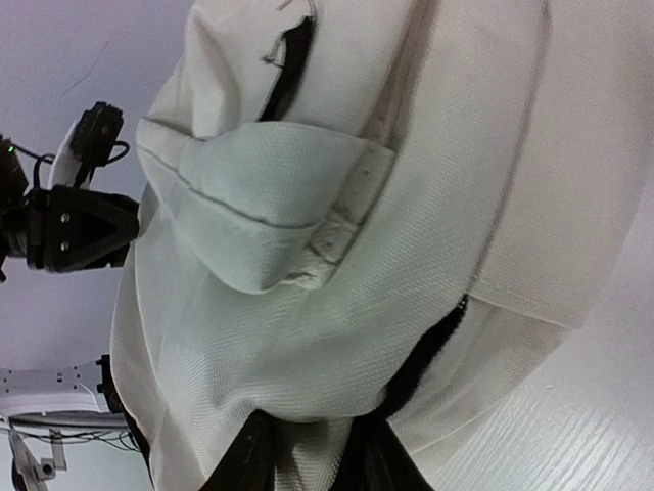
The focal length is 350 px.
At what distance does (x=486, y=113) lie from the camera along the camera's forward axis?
95 mm

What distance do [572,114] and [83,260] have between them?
0.312 meters

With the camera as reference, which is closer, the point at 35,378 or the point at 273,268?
the point at 273,268

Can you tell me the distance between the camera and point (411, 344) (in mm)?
87

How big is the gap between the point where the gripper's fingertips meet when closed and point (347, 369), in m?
0.024

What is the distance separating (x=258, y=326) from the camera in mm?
103

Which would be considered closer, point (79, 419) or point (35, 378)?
point (35, 378)

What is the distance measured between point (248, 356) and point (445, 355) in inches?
2.27

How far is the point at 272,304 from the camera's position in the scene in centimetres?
10.5

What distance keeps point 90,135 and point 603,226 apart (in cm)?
35.7

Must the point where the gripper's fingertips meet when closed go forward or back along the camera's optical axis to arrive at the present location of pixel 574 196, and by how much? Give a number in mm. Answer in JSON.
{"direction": "forward", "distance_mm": 27}

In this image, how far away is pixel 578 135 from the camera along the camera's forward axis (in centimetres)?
11.7

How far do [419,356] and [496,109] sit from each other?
0.255 feet

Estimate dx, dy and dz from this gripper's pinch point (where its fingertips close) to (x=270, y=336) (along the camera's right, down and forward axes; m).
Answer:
(-0.016, -0.025, 0.005)

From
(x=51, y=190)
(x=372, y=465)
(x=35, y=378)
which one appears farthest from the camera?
(x=35, y=378)

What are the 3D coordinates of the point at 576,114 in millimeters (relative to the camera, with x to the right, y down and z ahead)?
(110, -57, 116)

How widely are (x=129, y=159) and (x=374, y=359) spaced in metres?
0.569

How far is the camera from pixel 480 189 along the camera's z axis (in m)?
0.094

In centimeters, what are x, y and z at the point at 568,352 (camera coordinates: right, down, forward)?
(12.5, 5.3, 14.1)

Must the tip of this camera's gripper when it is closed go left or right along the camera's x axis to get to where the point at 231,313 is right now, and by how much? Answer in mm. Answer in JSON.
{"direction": "left", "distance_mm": 31}

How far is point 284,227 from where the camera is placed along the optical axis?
0.348 feet

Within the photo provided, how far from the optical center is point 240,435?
0.250ft

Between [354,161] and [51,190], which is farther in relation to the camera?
[51,190]

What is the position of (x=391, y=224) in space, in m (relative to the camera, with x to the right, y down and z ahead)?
(0.020, -0.006, 0.094)

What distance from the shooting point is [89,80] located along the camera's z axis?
1.419 feet

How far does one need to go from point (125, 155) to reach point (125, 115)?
0.068 meters

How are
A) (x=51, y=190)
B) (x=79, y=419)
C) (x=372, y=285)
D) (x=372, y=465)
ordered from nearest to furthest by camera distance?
(x=372, y=465), (x=372, y=285), (x=51, y=190), (x=79, y=419)
